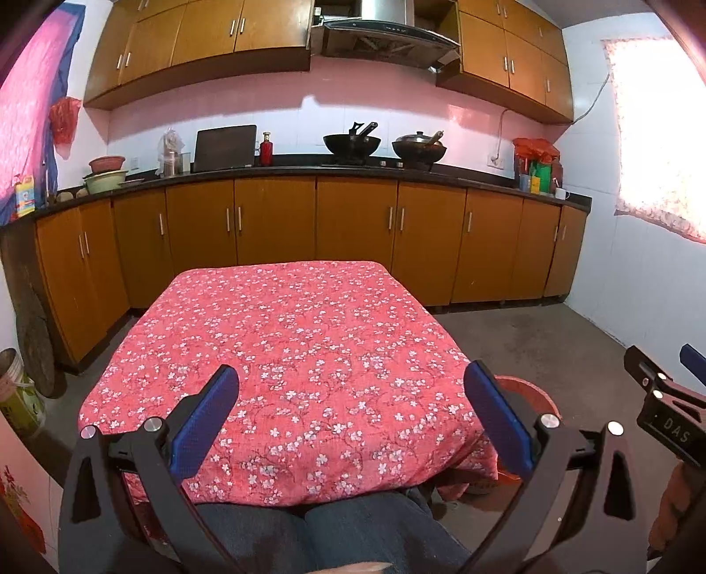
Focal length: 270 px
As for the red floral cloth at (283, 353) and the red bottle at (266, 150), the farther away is the red bottle.
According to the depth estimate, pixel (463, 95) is 5.0 ft from the camera.
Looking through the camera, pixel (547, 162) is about 5.0 ft away.
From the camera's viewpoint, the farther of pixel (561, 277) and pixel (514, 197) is pixel (561, 277).
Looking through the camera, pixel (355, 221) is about 4.1 ft away.
